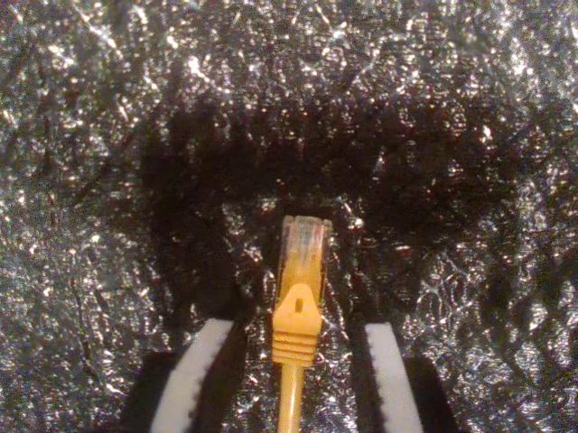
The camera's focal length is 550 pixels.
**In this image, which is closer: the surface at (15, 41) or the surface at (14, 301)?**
the surface at (15, 41)

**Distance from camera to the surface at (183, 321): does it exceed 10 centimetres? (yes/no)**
yes

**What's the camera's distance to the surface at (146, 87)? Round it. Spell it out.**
twelve centimetres

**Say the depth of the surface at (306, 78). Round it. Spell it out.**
twelve centimetres

